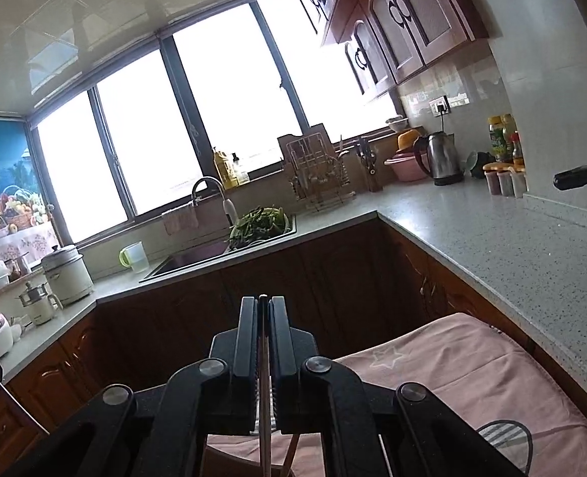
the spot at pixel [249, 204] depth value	174.2 cm
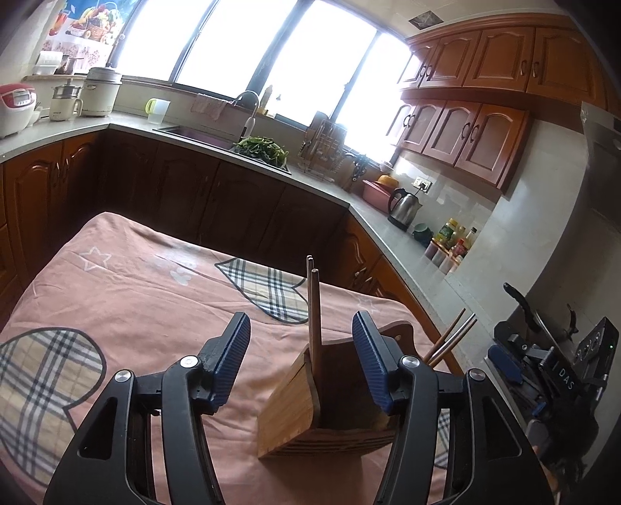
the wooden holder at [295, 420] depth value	14.7 cm
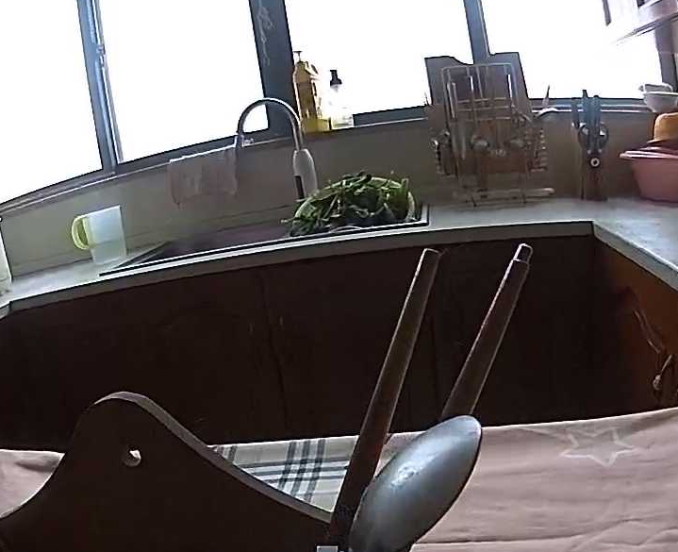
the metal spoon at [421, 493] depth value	10.5 cm
